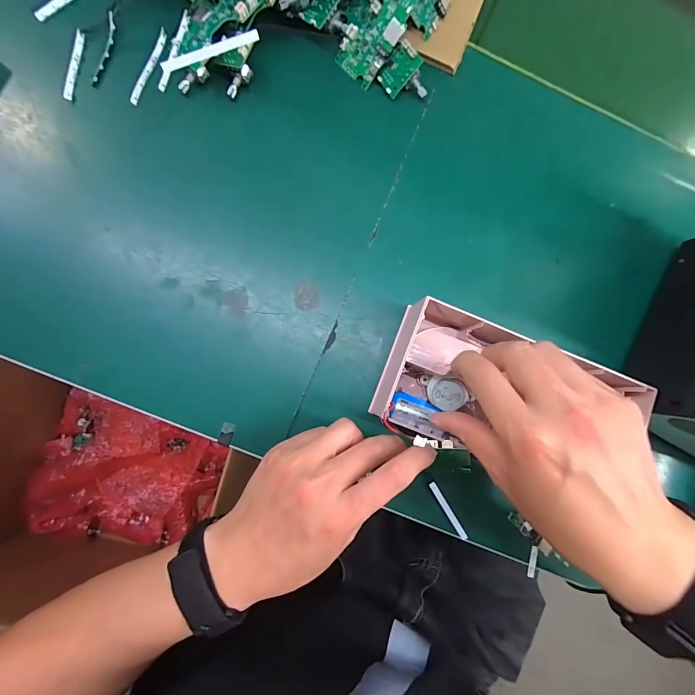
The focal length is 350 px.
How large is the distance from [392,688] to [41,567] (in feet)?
3.085

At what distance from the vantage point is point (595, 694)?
3.286ft

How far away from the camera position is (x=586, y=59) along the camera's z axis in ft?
1.300

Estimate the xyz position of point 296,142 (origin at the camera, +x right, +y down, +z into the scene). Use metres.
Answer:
(-0.048, -0.192, 0.325)

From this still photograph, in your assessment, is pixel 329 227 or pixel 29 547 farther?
pixel 29 547

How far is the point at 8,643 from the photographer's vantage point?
23.0 centimetres

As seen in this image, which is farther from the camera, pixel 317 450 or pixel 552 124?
pixel 552 124

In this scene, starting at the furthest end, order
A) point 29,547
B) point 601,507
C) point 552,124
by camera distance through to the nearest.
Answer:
point 29,547 → point 552,124 → point 601,507

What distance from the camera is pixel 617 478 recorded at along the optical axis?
6.87 inches

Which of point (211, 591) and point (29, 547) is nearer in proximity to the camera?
point (211, 591)

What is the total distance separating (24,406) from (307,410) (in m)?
0.825

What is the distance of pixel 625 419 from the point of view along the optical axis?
180 millimetres

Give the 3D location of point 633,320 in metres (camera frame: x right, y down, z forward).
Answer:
(0.276, -0.026, 0.333)

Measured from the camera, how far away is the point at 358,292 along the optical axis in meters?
0.311

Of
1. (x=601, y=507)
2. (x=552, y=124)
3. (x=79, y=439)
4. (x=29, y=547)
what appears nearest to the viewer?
(x=601, y=507)

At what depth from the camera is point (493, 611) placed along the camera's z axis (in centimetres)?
38.1

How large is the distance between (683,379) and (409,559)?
314 millimetres

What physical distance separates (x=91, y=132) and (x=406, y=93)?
278mm

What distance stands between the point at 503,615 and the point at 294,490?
0.336 m

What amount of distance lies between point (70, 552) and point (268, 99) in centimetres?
105.2

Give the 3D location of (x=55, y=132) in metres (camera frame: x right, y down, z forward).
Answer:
(-0.242, -0.178, 0.288)

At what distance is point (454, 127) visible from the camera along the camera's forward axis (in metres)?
0.326

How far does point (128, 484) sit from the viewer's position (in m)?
0.842
